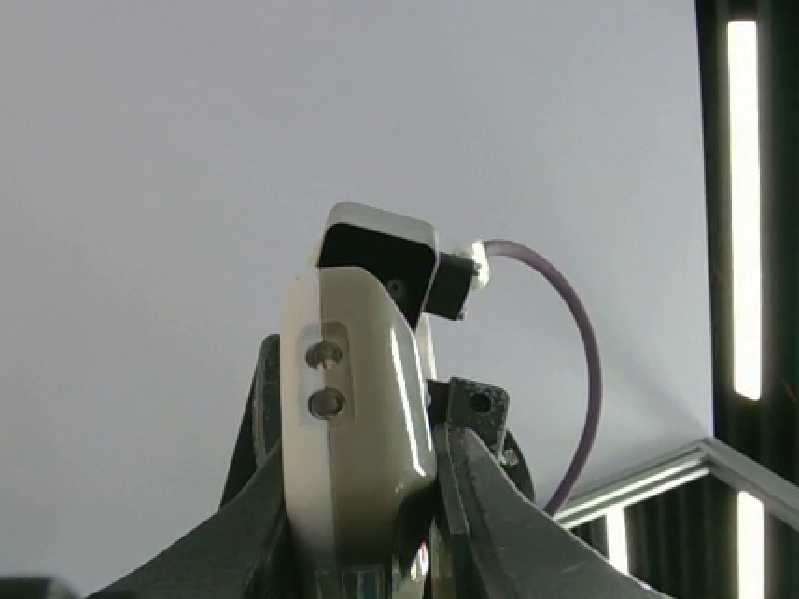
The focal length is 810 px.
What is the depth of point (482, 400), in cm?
27.4
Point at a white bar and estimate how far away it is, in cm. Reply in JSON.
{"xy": [740, 30], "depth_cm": 234.1}
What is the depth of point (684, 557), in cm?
362.7
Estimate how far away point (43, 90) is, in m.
0.678
